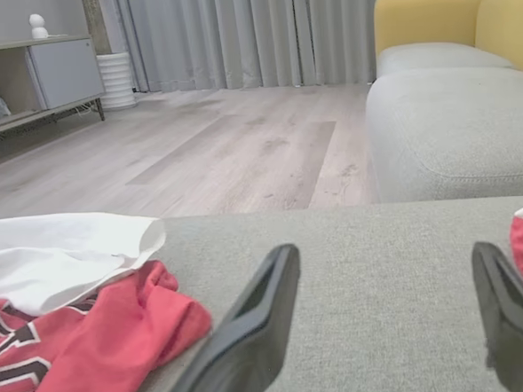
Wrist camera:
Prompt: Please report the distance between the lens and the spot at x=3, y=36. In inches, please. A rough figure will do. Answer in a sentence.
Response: Seen from the camera, the spot at x=3, y=36 lies at a depth of 110 in.

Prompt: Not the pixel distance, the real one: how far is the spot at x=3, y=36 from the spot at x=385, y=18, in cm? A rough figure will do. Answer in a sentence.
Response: The Euclidean distance from the spot at x=3, y=36 to the spot at x=385, y=18 measures 215 cm.

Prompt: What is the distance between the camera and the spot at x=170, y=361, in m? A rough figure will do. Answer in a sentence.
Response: The estimated depth of the spot at x=170, y=361 from the camera is 0.26 m.

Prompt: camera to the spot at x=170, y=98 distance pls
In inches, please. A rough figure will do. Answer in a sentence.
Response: The spot at x=170, y=98 appears at a camera distance of 142 in.

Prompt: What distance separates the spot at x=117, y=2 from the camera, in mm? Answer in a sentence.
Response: Along the camera's viewing axis, the spot at x=117, y=2 is 3825 mm out.

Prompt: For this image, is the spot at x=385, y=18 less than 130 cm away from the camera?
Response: No

